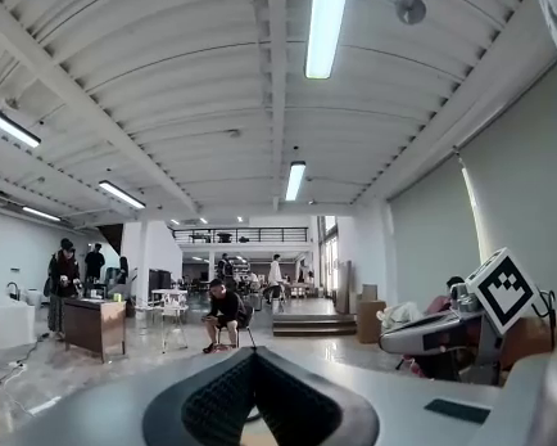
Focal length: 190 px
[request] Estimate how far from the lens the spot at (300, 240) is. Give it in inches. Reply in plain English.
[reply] Measured from the camera, the spot at (300, 240) is 208.4 inches away.
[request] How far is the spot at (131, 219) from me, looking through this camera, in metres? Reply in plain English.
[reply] In camera coordinates, the spot at (131, 219) has a depth of 4.175 metres.
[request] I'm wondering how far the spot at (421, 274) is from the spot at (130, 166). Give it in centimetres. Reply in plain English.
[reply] The straight-line distance between the spot at (130, 166) and the spot at (421, 274) is 502.0 centimetres.
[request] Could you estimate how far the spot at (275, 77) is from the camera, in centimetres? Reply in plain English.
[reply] In camera coordinates, the spot at (275, 77) has a depth of 148.9 centimetres.
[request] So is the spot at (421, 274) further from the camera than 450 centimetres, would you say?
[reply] Nope.
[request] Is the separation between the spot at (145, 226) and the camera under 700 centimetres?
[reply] Yep.
